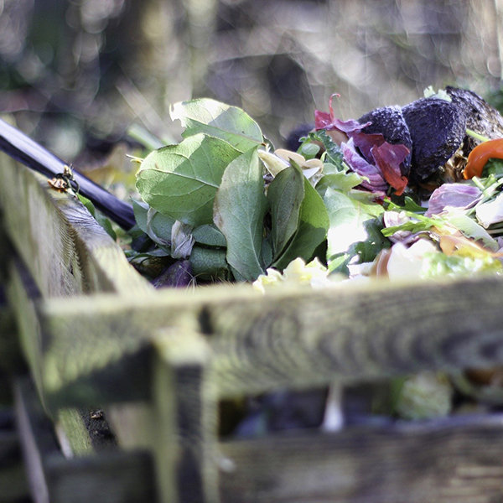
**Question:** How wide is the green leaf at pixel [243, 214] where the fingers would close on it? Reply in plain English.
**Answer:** A gripper closing on the green leaf at pixel [243, 214] needs an opening of about 1.5 in.

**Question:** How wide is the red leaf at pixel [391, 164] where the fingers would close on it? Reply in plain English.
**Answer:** A gripper closing on the red leaf at pixel [391, 164] needs an opening of about 1.1 in.

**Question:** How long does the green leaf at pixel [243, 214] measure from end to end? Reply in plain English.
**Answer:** A ruler laid along the green leaf at pixel [243, 214] would read about 3.7 in.

